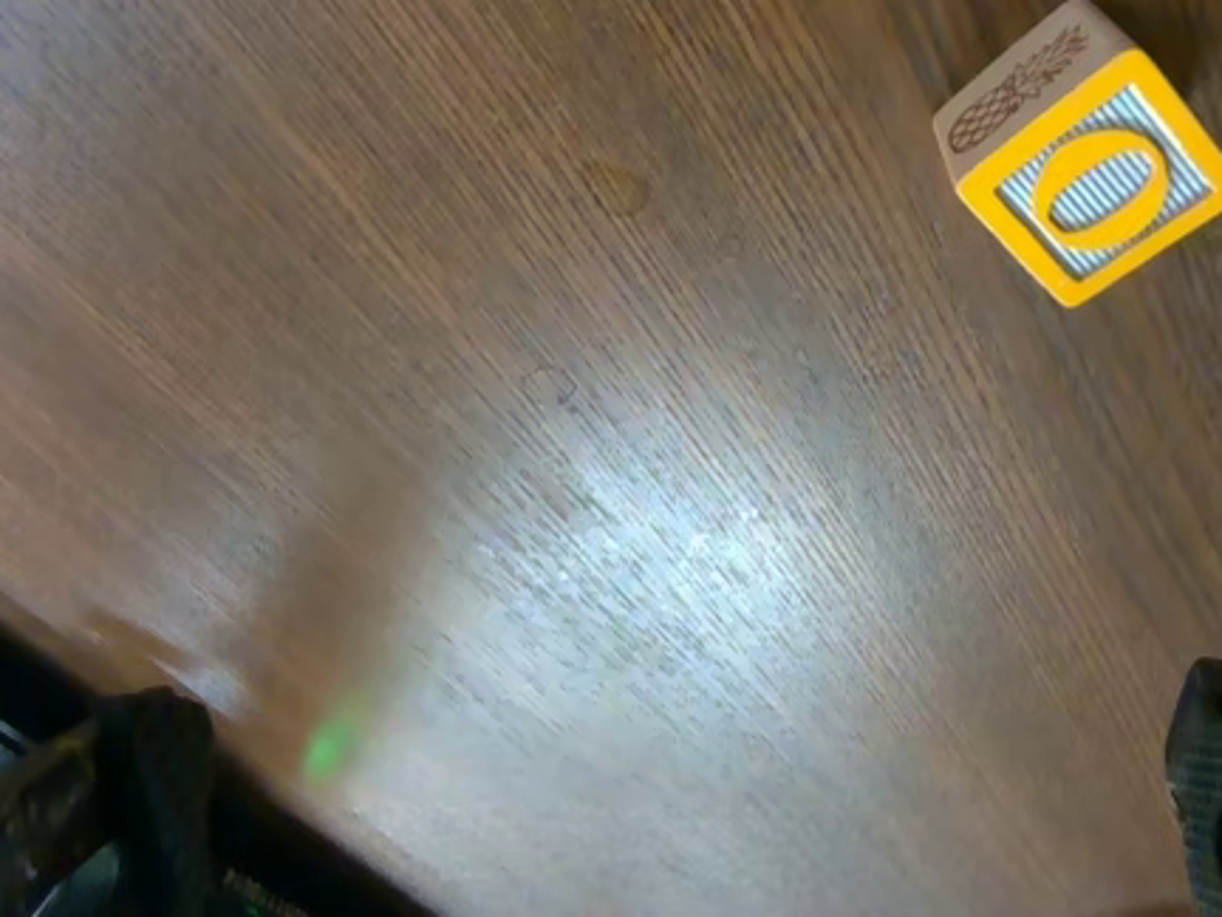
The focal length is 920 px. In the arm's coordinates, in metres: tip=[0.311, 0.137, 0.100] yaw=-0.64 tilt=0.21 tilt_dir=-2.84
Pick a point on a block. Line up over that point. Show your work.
Block: at (1090, 168)
Where the gripper would land: (725, 262)
Gap right in the picture: about 0.054 m
Gap up in the picture: about 0.034 m
Picture right, in the arm's axes = (cos(yaw), sin(yaw)) = (cos(-0.64), sin(-0.64)) = (0.802, -0.597)
Picture up, in the arm's axes = (-sin(yaw), cos(yaw)) = (0.597, 0.802)
Move = gap right * picture right + gap up * picture up = 0.054 * (0.802, -0.597) + 0.034 * (0.597, 0.802) = (0.064, -0.005) m
New position = tip + move = (0.311, 0.137) + (0.064, -0.005) = (0.375, 0.132) m
Distance to move = sqrt(0.064^2 + (-0.005)^2) = 0.064 m
Lined up before moving (within 0.02 m)? 0.064 >= 0.02, so no
